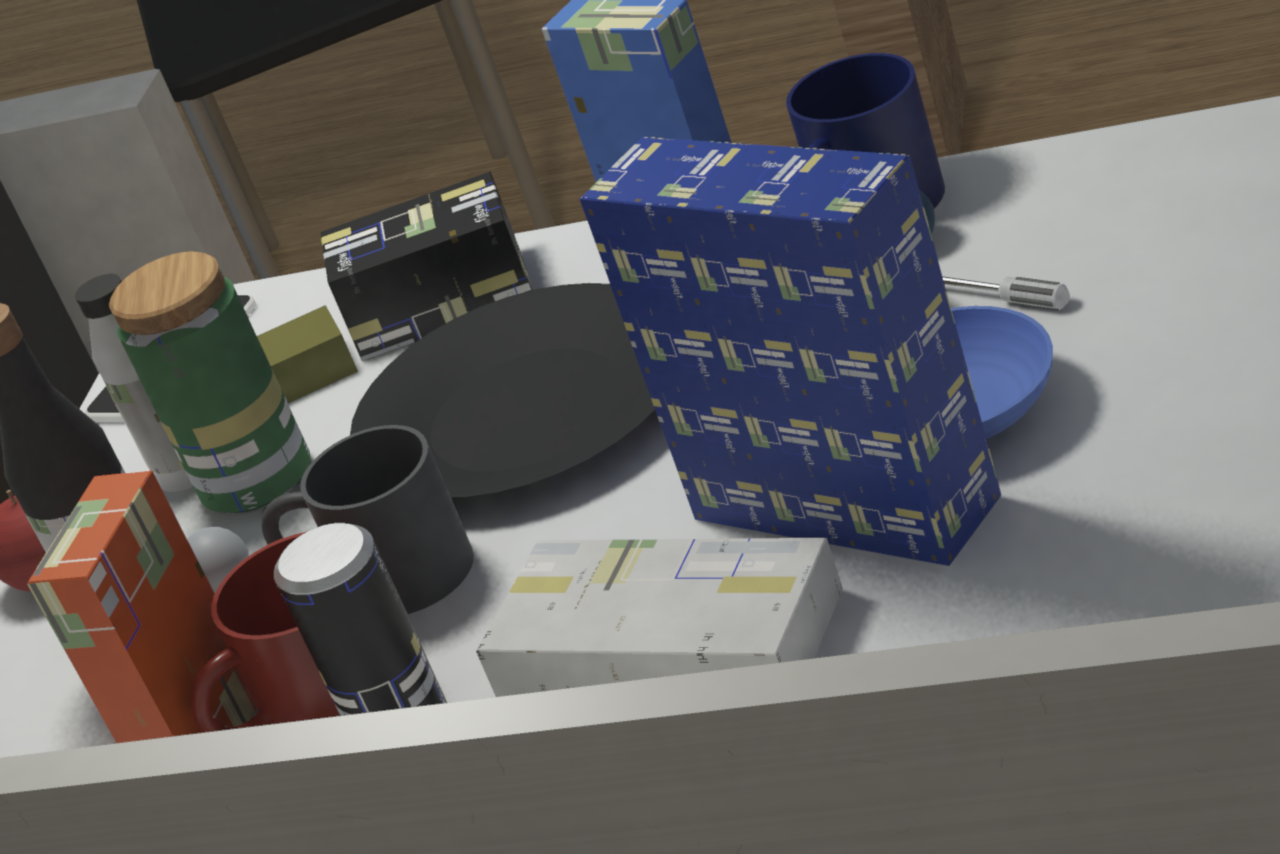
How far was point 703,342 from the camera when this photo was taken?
4.258ft

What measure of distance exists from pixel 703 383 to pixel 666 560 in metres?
0.096

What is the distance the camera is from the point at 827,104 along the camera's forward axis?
1621 millimetres

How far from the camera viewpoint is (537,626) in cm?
130.2

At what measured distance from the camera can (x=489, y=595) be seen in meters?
1.400

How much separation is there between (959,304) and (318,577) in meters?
0.470

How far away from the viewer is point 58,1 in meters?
4.956

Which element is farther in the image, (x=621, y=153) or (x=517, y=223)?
(x=517, y=223)

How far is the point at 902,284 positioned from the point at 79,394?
7.114ft

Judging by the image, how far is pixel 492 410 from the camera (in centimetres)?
154.9

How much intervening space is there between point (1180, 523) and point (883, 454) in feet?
0.514

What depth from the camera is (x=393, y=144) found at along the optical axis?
3970mm

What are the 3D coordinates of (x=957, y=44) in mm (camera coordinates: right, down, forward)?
(471, -567, 3677)

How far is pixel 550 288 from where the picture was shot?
161.4 centimetres

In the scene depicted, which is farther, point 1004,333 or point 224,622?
point 1004,333

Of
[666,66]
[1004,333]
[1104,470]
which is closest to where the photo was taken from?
[1104,470]

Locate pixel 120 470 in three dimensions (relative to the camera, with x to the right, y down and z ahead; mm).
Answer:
(-293, 25, 1399)
